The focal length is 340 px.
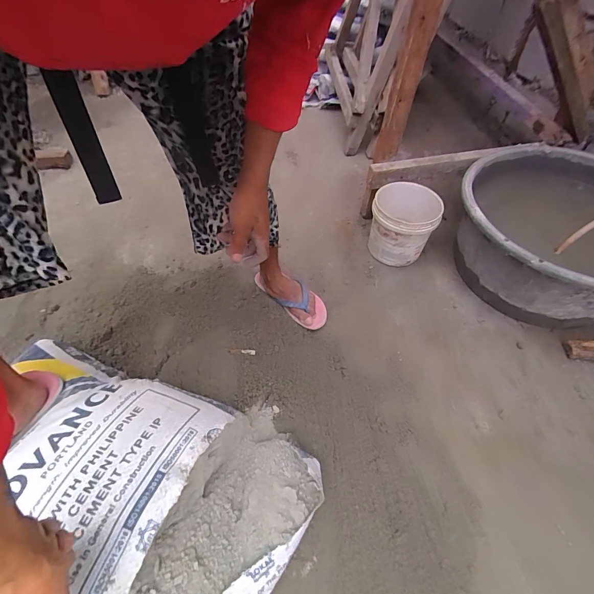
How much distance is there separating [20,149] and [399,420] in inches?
32.73

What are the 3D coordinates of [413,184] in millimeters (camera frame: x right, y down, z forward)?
(386, -373, 1110)

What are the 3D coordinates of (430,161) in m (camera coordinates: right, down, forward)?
(0.449, -0.454, 1.126)

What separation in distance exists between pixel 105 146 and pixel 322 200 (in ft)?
2.856

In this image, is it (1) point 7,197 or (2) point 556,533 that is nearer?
(1) point 7,197

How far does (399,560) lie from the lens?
22.89 inches

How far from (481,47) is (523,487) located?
207.0cm

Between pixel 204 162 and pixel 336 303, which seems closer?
pixel 204 162

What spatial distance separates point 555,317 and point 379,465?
629 mm

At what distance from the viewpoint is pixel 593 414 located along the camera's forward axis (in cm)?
81.1

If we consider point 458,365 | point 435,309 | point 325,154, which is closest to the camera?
point 458,365

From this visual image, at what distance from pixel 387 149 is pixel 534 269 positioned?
0.545 metres

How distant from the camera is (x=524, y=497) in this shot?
2.324 feet

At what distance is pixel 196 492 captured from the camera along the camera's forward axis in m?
0.478

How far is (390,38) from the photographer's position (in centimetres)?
124.2

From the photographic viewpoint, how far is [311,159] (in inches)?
59.39

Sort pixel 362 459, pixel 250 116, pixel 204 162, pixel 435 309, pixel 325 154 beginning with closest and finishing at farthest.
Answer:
pixel 250 116
pixel 204 162
pixel 362 459
pixel 435 309
pixel 325 154

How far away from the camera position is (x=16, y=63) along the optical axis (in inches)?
17.01

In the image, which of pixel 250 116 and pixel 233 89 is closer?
pixel 250 116

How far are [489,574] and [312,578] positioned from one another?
37.9 cm

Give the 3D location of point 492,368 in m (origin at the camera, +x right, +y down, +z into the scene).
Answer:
(0.506, 0.186, 0.870)

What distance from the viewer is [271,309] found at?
3.039ft

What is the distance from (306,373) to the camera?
75.9cm
